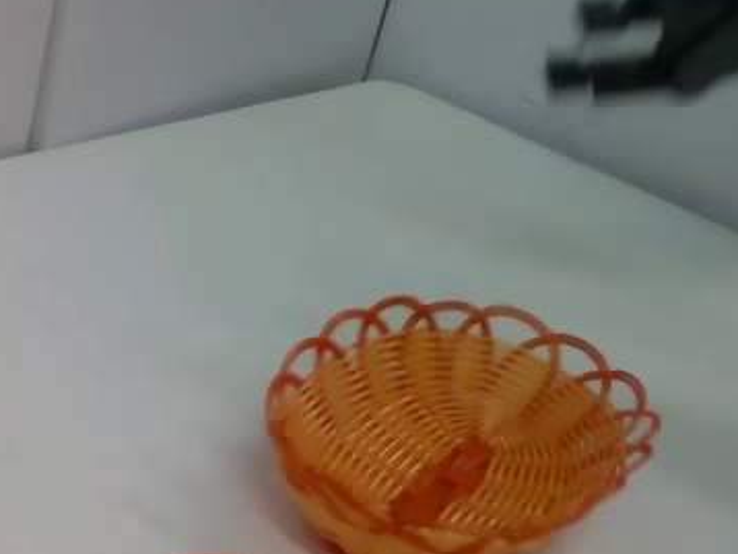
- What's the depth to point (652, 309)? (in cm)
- About 69.0 cm from the camera.
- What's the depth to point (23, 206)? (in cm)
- About 57.6 cm from the camera.
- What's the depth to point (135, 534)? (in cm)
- About 39.3 cm from the camera.
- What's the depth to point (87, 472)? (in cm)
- About 41.5 cm from the camera.
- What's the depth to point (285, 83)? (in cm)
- About 85.1 cm from the camera.
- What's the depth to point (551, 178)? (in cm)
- About 85.0 cm from the camera.
